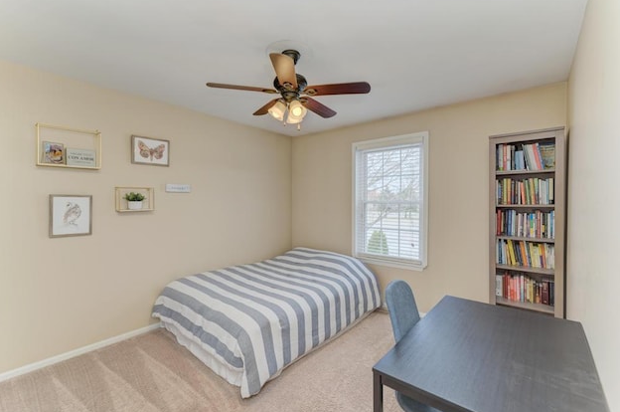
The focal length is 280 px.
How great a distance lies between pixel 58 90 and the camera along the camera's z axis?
2.35 meters

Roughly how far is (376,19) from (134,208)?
2597 millimetres

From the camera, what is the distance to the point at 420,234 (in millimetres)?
3225

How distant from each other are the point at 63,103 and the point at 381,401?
3136mm

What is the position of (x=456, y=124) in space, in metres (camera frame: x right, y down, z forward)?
(1.52, -0.84, 2.96)

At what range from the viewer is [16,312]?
86.2 inches

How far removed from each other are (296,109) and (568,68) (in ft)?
6.90

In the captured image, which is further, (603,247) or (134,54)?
(134,54)

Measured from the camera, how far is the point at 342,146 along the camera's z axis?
3.86 metres

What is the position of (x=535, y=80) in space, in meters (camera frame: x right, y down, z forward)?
(1.88, -1.05, 2.38)

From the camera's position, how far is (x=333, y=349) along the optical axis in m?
2.61

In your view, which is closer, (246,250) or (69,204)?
(69,204)

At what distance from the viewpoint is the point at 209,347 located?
86.4 inches

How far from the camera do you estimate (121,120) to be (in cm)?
271

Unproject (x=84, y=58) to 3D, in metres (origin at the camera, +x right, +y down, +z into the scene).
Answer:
(-1.65, -1.08, 2.06)

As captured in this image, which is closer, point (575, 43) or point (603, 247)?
point (603, 247)

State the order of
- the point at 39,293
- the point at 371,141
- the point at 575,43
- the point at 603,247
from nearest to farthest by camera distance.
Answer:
the point at 603,247, the point at 575,43, the point at 39,293, the point at 371,141

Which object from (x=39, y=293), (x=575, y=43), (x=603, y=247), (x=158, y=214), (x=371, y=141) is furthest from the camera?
(x=371, y=141)

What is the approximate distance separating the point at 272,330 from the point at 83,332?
1.76 meters

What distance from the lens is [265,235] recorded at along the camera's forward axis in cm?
411

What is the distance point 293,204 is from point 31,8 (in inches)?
133

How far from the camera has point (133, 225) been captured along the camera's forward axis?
281 cm

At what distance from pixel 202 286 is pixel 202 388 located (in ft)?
3.16
